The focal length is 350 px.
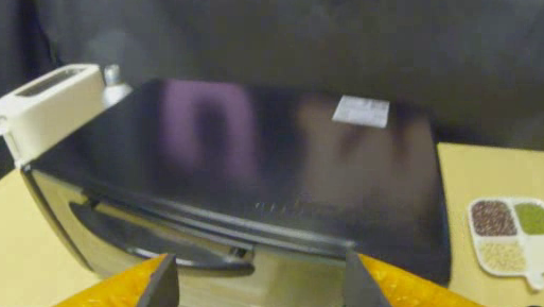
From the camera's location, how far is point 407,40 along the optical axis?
0.521 metres

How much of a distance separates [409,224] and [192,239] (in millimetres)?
123

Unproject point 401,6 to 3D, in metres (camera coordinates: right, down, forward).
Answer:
(0.212, -0.267, 0.489)

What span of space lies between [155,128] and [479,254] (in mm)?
377

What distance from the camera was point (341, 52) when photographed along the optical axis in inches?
23.02

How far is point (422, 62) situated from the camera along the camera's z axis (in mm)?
533

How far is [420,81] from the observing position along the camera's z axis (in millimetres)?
557

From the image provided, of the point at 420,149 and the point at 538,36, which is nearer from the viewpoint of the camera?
the point at 420,149

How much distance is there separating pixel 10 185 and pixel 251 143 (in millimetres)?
508

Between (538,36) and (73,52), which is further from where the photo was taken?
(73,52)

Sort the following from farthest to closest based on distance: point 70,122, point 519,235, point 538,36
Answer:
point 70,122, point 538,36, point 519,235

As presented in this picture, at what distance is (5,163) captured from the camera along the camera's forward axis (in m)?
0.704

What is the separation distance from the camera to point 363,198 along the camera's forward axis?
202 millimetres

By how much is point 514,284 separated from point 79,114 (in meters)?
0.705

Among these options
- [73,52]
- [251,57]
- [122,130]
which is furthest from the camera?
[73,52]

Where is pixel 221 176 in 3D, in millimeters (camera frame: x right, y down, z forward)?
(-33, 18, 225)

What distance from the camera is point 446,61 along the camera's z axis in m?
0.513

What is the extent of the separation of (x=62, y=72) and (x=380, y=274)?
68.9cm

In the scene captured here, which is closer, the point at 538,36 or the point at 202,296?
the point at 202,296

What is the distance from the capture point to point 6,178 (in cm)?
50.2

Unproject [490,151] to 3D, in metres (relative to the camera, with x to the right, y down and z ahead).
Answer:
(0.375, 0.004, 0.515)

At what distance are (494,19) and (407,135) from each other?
374mm

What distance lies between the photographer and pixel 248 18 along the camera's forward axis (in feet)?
1.996
